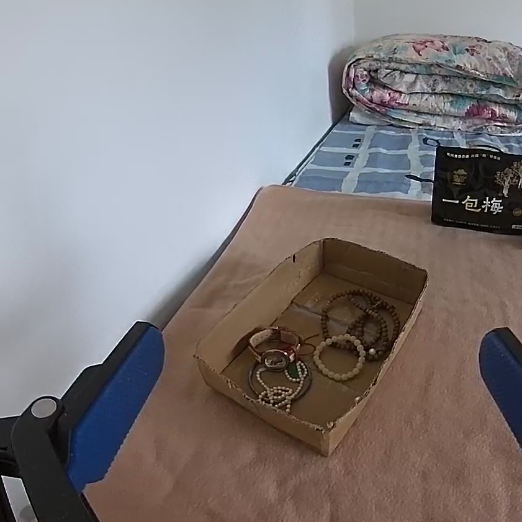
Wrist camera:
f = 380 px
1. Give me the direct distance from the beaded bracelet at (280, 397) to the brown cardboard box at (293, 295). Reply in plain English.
The vector from the beaded bracelet at (280, 397) to the brown cardboard box at (293, 295) has a length of 0.166 m.
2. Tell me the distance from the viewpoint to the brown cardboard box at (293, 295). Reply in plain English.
The brown cardboard box at (293, 295) appears at a camera distance of 0.513 m.
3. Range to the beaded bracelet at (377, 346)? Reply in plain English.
The estimated depth of the beaded bracelet at (377, 346) from the camera is 0.435 m.
